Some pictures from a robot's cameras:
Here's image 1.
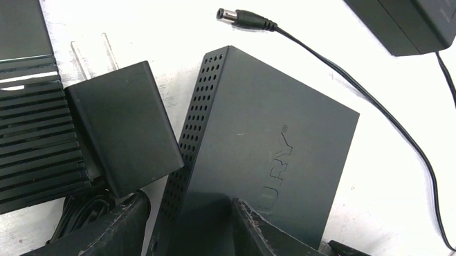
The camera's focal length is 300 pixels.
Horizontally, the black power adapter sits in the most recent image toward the left.
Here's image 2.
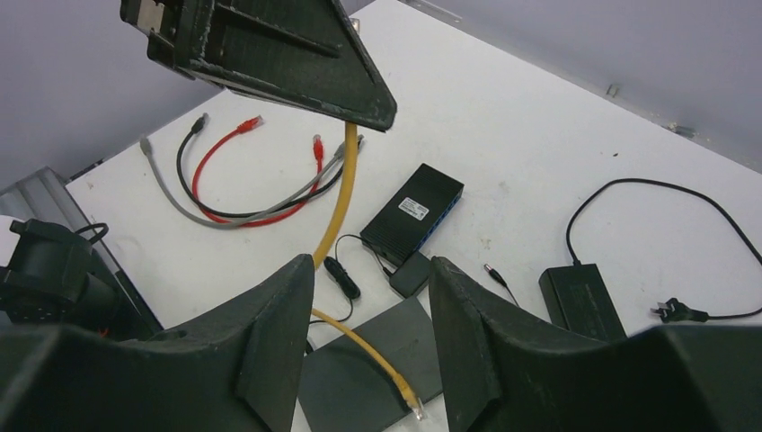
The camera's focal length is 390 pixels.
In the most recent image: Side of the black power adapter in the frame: right.
